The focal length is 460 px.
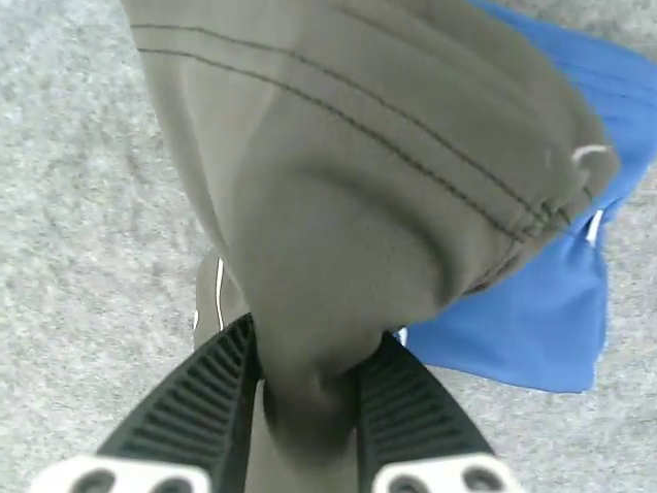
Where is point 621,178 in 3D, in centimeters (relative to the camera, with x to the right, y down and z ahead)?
(12.8, -3.0, 20.1)

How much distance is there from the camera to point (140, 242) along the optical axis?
23.7cm

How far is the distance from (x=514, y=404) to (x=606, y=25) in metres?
0.20

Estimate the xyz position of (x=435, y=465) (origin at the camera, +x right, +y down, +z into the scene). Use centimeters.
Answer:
(1.7, 3.6, 7.5)

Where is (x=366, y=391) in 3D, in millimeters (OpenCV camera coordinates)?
(8, 31, 99)

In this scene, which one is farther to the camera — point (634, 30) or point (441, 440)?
point (634, 30)

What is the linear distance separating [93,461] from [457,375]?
21.4 centimetres

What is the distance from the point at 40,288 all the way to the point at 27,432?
0.09m

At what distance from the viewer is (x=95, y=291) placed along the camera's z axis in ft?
0.80

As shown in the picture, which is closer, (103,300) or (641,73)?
(641,73)

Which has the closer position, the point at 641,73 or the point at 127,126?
the point at 641,73

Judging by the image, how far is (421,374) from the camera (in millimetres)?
102

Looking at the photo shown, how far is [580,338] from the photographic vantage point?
21.3 centimetres

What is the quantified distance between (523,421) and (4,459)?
29.8cm

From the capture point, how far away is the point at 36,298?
24.5 centimetres

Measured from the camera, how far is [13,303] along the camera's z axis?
24.6cm

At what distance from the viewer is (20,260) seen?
0.24 m

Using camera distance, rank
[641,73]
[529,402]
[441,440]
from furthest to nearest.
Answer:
[529,402], [641,73], [441,440]

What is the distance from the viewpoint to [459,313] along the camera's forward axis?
0.733 ft

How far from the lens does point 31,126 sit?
0.23 metres

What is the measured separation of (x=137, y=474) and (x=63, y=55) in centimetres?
21.1

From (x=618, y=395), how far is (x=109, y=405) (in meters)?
0.28

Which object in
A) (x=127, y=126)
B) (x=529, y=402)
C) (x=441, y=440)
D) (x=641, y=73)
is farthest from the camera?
(x=529, y=402)
